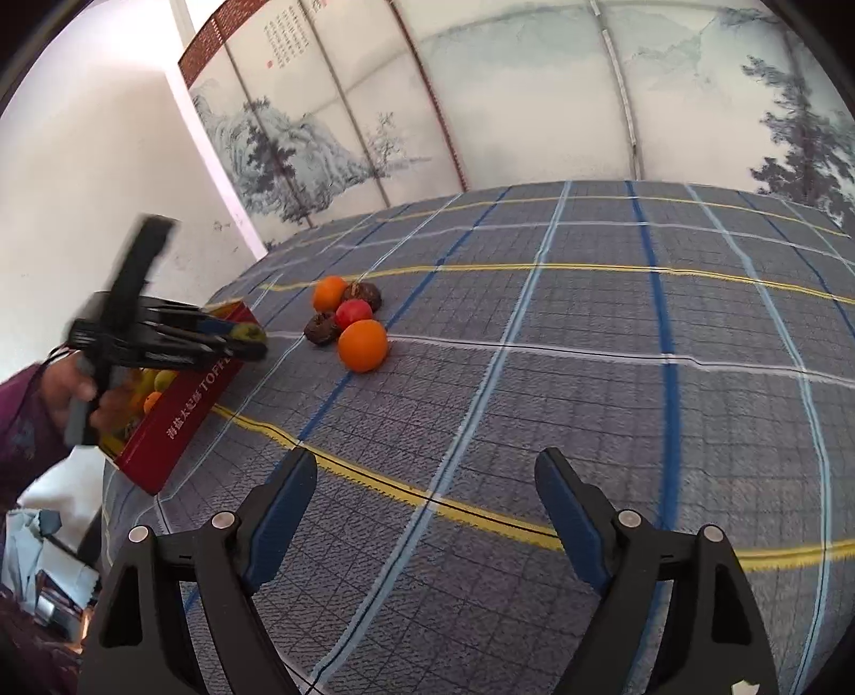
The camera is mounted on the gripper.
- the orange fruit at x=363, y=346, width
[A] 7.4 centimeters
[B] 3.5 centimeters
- [B] 3.5 centimeters
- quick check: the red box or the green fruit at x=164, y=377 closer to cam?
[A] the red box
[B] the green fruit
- [A] the red box
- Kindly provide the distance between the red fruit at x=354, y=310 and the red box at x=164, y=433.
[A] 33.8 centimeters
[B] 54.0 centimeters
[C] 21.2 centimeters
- [C] 21.2 centimeters
